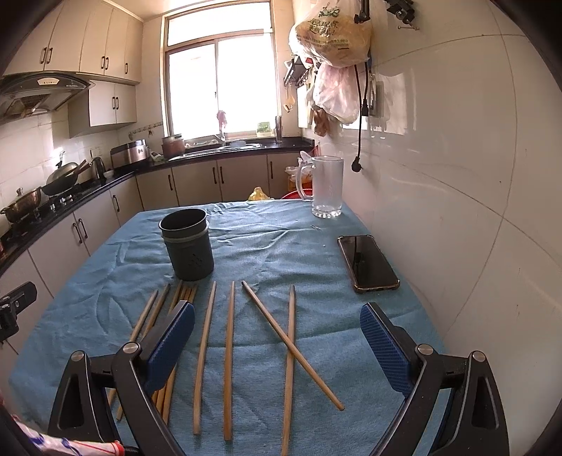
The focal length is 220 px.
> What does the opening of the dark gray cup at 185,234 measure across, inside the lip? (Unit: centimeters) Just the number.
7.1
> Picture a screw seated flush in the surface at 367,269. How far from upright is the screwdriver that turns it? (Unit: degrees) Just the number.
4
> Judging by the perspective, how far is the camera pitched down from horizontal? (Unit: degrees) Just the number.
27
